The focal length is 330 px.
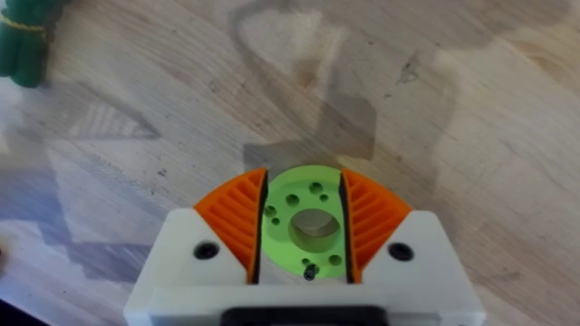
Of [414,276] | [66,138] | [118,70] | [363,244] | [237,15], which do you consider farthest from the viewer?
[66,138]

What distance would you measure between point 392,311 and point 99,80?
0.235m

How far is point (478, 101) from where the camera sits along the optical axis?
20.7 centimetres

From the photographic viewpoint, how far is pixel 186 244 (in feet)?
0.387

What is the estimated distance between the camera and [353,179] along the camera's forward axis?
163 mm

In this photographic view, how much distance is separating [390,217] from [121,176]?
21.5cm

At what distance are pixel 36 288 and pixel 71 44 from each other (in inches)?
9.94

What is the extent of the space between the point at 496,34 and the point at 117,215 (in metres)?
0.303

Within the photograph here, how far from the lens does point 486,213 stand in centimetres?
23.6

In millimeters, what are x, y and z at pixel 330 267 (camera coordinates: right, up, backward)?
(27, -81, -246)

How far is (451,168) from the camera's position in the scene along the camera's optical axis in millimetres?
226

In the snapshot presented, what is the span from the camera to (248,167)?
9.61 inches

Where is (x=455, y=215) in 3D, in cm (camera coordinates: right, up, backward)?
(11.7, -4.1, -24.0)

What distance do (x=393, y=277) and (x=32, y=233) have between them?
0.330 meters

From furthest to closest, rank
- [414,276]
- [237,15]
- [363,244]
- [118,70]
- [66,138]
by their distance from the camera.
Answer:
[66,138] → [118,70] → [237,15] → [363,244] → [414,276]

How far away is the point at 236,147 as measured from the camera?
0.239 m

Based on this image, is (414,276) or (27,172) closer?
(414,276)

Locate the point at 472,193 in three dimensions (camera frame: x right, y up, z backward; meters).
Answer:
(0.125, -0.024, -0.231)

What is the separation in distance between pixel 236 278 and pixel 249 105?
14.2 centimetres

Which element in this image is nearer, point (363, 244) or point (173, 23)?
point (363, 244)

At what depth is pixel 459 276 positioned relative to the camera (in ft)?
0.344

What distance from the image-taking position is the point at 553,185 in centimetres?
22.2

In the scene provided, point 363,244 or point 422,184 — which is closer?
point 363,244
